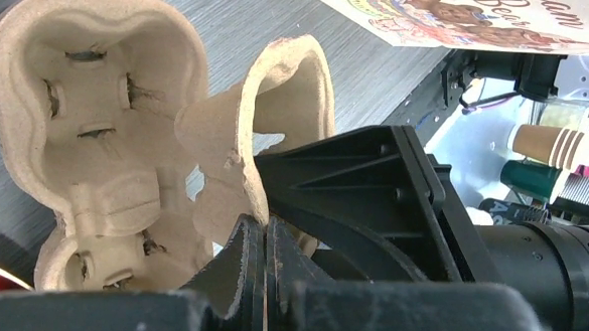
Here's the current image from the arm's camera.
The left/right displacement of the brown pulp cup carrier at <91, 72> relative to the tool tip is 96 millimeters left.
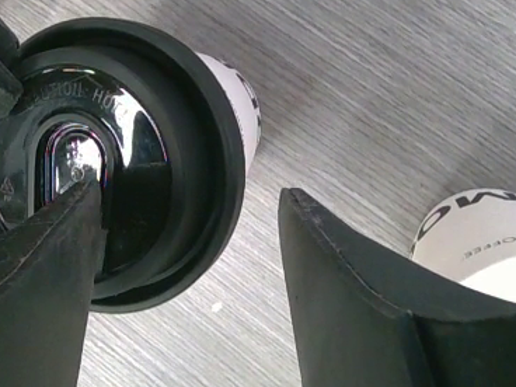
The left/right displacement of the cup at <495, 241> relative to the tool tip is 91 millimeters right.
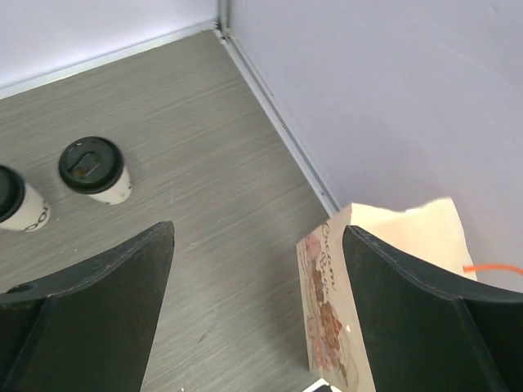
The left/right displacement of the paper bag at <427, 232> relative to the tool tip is 175 millimeters right.
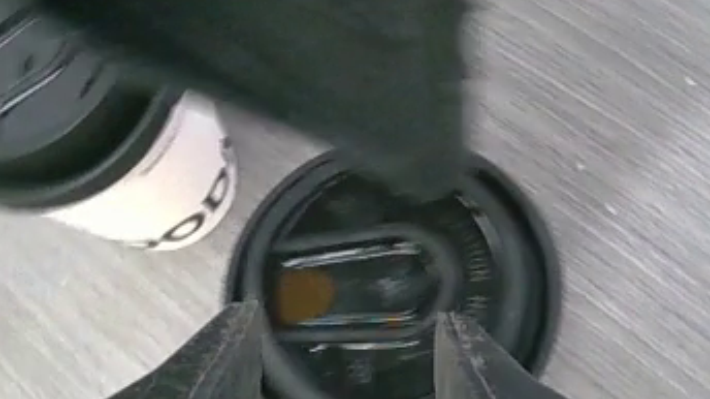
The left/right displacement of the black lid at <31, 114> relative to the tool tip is 92 millimeters left.
